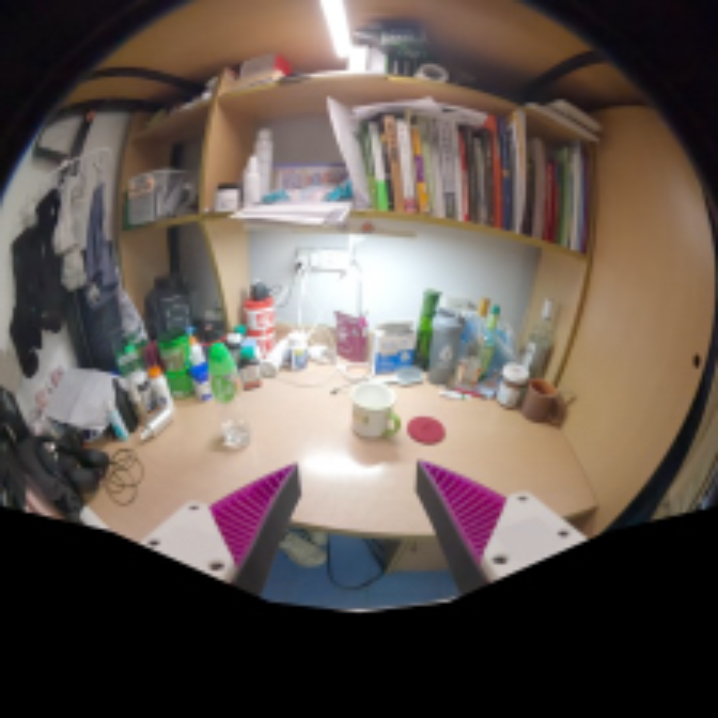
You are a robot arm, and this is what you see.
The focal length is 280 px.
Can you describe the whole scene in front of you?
I see a light wooden desk crowded with bottles, jars and mugs along its back edge, with shelves of books and papers above it. Clothes hang on the left, and a bright light shines overhead. My two gripper fingers, with ridged magenta pads, reach in from the bottom of the view.
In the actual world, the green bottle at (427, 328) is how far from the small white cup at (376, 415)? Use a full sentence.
The real-world distance between the green bottle at (427, 328) and the small white cup at (376, 415) is approximately 376 mm.
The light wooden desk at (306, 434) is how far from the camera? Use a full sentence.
The light wooden desk at (306, 434) appears at a camera distance of 600 mm.
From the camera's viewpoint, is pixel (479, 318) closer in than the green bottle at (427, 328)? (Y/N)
Y
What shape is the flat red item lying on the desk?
It is round, like a disc.
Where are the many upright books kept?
On the shelf above the desk
